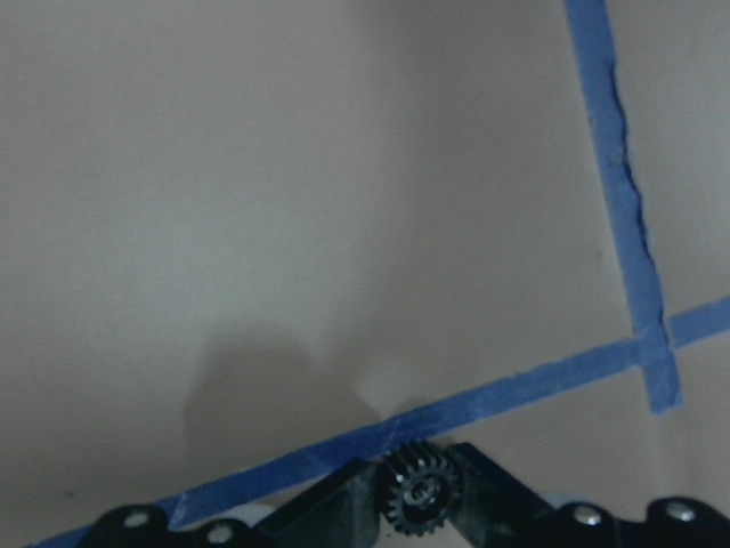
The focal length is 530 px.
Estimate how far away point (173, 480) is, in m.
0.14
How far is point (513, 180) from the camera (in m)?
0.13
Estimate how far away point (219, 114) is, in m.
0.12
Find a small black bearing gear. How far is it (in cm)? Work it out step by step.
Location: (419, 478)
Edge pixels: (381, 488), (460, 488)
Apparent size = 460 − 381 = 79 px
Real size ≈ 2.0 cm
Distance = focal length × real size / apparent size = 530 × 2.0 / 79 = 13.4 cm
